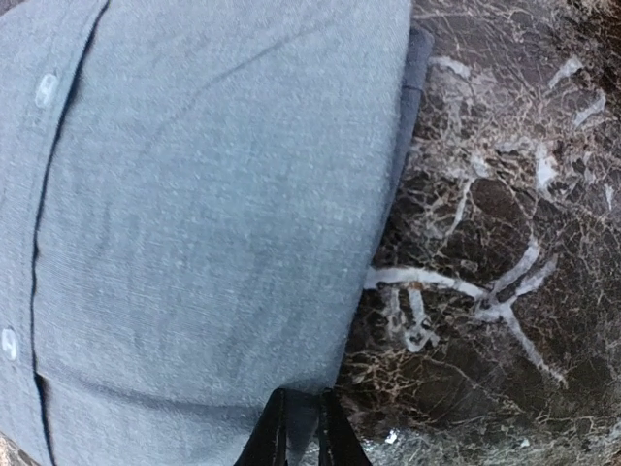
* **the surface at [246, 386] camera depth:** 3.4 inches
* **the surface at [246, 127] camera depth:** 3.3 inches
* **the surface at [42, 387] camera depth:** 3.4 inches
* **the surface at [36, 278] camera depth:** 3.2 inches
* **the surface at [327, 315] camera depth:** 3.4 inches
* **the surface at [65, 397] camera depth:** 3.4 inches
